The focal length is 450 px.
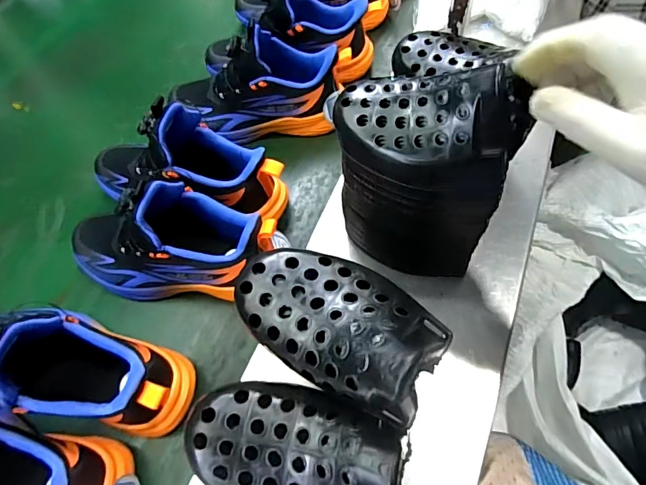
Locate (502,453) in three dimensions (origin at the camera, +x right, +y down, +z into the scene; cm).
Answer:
(17.5, 20.1, 44.8)

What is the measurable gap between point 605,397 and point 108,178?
3.034ft

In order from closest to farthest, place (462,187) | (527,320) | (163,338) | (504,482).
(462,187) → (504,482) → (163,338) → (527,320)

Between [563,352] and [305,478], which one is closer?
[305,478]

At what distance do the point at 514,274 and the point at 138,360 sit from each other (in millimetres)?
385

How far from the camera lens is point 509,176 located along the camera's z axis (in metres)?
0.534

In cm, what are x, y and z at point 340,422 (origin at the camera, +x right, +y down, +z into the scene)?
(1.2, 11.2, 29.4)

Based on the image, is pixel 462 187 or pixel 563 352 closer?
pixel 462 187

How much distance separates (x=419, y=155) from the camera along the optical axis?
340mm

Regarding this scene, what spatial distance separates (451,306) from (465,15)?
317mm

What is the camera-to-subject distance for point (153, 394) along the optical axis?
0.377 metres

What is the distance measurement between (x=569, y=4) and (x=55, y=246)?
3.086ft

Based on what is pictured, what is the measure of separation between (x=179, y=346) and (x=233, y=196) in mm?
178

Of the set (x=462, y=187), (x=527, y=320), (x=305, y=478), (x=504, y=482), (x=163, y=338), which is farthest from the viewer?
(x=527, y=320)

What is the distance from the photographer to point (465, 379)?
1.473 feet

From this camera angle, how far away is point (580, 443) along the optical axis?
674 mm

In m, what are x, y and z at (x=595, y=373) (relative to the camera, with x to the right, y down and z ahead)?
(0.521, 0.245, 0.861)

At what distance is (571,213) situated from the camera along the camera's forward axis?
0.759 metres

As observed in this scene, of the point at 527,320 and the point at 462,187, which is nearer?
the point at 462,187

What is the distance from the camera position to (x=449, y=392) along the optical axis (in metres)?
0.448

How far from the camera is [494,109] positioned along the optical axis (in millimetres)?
302

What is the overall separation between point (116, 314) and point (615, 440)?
800 millimetres

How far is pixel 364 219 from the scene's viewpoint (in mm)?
454
